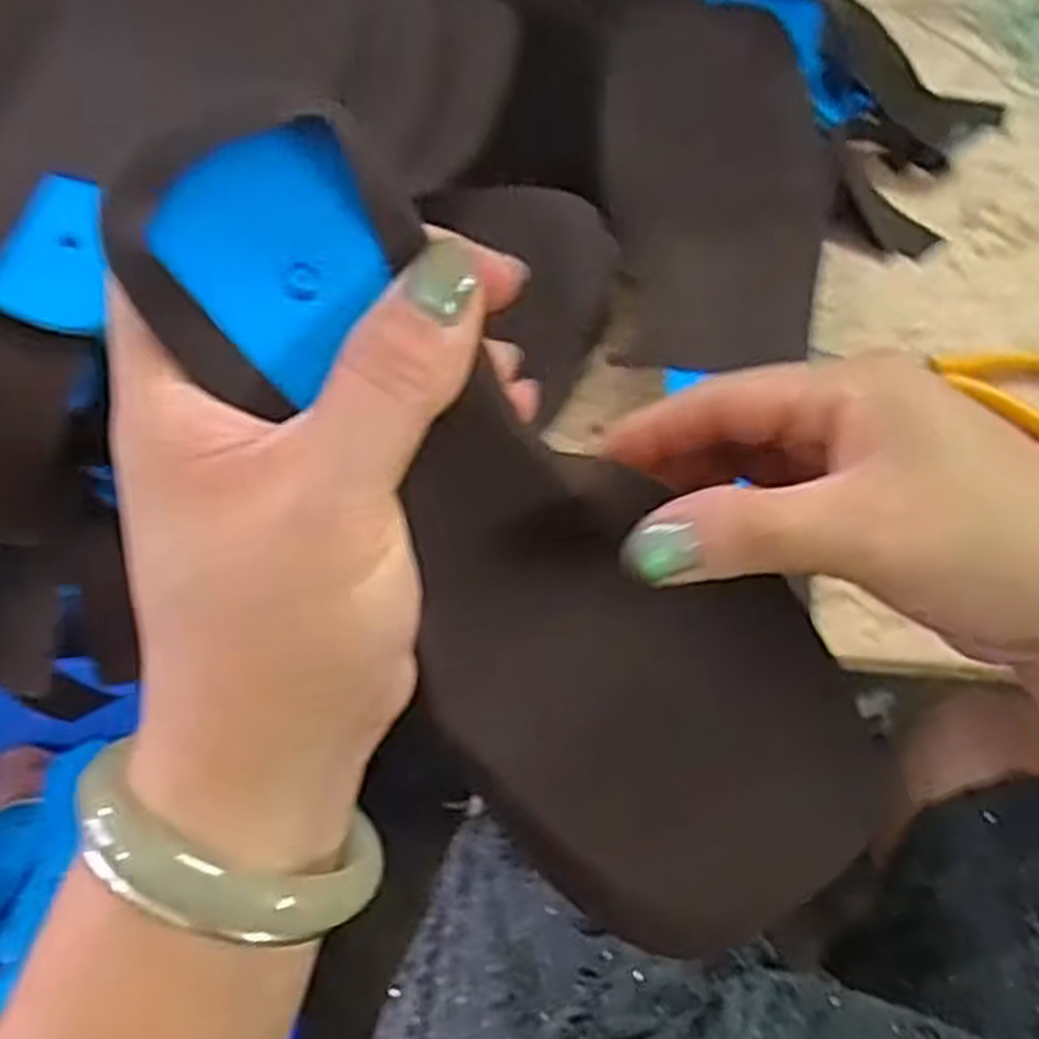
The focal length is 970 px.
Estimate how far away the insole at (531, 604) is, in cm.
23.8
